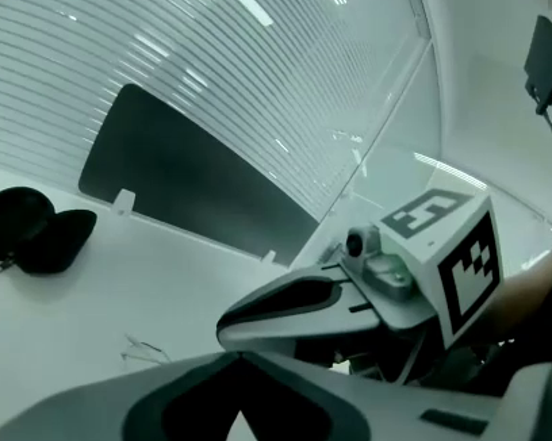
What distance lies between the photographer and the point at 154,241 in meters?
0.36

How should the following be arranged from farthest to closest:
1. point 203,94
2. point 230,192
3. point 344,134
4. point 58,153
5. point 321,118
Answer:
point 344,134
point 321,118
point 230,192
point 203,94
point 58,153

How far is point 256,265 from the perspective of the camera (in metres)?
0.65

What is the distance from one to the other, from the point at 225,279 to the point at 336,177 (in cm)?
63.4

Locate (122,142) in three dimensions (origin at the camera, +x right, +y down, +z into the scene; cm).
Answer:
(-27.6, -15.8, 31.2)

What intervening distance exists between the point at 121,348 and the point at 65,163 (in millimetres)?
379

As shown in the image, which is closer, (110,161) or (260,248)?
(110,161)

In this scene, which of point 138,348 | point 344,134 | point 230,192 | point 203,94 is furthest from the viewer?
point 344,134

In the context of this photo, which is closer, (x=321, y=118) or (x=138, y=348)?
(x=138, y=348)

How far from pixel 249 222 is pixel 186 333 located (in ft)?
1.39

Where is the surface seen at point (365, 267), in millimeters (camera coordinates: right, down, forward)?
(61, 29, 132)

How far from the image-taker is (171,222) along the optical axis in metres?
0.45

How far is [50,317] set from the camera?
0.328 ft

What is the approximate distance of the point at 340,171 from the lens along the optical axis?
2.778 feet

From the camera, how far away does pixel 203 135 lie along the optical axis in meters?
0.41

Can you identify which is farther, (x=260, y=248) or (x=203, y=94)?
(x=260, y=248)

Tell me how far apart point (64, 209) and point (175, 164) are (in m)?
0.23

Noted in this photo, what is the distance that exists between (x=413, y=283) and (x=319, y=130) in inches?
26.45

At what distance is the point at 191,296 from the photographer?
0.28 meters

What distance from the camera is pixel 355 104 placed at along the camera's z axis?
74.0cm

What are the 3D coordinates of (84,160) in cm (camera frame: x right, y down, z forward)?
(-36.1, -13.6, 29.4)

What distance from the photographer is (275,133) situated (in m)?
0.58

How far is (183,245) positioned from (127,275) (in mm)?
203
